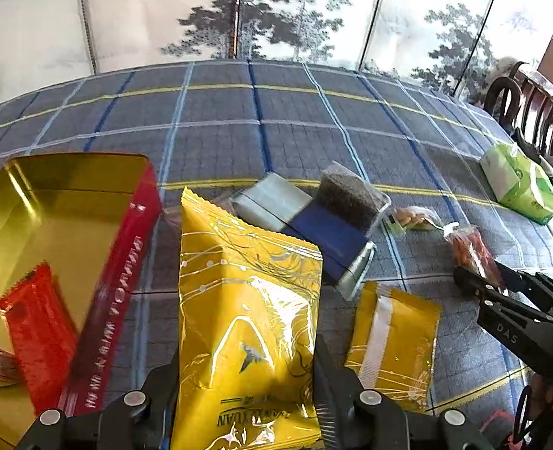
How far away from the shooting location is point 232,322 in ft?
0.271

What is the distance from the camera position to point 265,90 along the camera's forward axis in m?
0.406

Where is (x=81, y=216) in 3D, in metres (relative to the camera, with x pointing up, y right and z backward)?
(0.013, -0.175, -0.225)

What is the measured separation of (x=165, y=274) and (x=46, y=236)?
130mm

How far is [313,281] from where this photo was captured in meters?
0.112

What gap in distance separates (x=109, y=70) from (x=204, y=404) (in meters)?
1.110

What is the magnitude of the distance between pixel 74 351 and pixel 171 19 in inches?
38.38

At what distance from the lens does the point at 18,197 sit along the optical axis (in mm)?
220

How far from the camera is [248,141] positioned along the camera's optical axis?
0.318 metres

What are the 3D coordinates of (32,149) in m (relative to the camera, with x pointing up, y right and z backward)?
(0.117, -0.319, -0.285)

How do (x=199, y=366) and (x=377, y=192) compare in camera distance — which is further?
(x=377, y=192)

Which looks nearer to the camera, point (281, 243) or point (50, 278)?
point (281, 243)

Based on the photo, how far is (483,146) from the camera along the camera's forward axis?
0.449 m

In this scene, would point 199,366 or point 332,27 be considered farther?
point 332,27

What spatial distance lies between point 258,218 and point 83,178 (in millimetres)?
167

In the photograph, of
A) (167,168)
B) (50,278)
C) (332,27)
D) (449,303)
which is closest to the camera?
(50,278)

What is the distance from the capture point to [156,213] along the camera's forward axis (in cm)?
23.0

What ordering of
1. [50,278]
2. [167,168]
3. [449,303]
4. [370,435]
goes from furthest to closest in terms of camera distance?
1. [167,168]
2. [449,303]
3. [50,278]
4. [370,435]

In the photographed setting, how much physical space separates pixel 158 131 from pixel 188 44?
705 millimetres

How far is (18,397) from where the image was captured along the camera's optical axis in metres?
0.120

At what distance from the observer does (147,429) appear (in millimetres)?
59

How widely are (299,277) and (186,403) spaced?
2.34 inches

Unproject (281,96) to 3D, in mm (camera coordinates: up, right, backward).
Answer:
(187, 9, -400)
